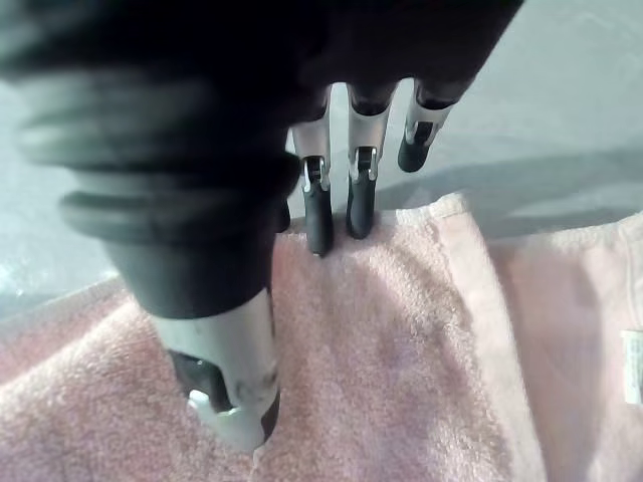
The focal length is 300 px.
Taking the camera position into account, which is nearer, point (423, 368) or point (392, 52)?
point (392, 52)

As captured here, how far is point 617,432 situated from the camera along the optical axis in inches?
5.80

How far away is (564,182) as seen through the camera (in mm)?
166

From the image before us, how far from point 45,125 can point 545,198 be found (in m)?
0.204

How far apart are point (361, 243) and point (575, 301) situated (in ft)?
0.378

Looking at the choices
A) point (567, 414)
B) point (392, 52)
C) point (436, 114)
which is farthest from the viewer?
point (567, 414)

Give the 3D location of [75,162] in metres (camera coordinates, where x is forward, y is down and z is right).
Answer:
(0.049, -0.014, -0.038)

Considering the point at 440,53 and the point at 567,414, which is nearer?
the point at 440,53

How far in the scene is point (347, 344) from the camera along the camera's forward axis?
139 millimetres

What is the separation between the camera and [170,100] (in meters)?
0.043

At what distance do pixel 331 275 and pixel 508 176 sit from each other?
0.111 meters

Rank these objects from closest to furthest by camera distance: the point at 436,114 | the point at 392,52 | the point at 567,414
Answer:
the point at 392,52 < the point at 436,114 < the point at 567,414

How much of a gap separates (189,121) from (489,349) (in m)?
0.150

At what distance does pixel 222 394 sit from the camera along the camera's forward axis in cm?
7.4

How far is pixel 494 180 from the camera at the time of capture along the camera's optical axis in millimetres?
162

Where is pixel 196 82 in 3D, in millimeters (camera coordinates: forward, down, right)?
(43, -24, -16)

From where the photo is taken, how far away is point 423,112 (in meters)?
0.121

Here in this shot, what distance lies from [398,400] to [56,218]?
0.579 ft

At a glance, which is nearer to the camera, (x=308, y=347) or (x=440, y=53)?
(x=440, y=53)

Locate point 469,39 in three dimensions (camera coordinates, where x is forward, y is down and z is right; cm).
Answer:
(6.8, -4.7, 3.5)

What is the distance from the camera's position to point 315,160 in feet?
0.412

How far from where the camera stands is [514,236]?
0.157 meters

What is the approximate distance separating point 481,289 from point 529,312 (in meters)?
0.034
